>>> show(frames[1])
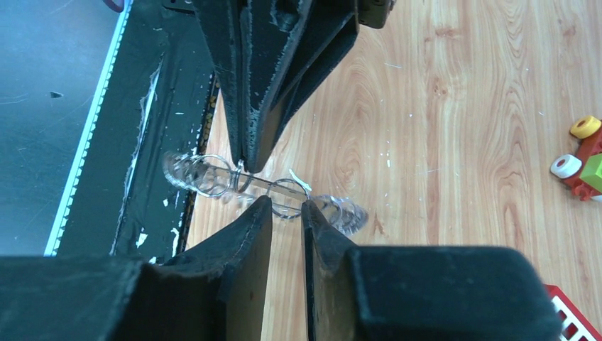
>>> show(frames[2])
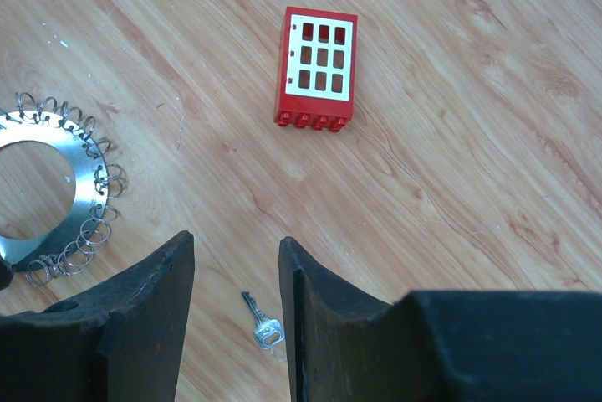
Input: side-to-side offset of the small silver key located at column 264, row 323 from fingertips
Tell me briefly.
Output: 0.7 in right, approximately.
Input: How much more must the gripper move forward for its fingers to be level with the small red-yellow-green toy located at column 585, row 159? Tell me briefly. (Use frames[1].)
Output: About 5.9 in along the axis.
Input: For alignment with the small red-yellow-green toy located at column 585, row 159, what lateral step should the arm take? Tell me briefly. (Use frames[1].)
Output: Approximately 13.3 in right.
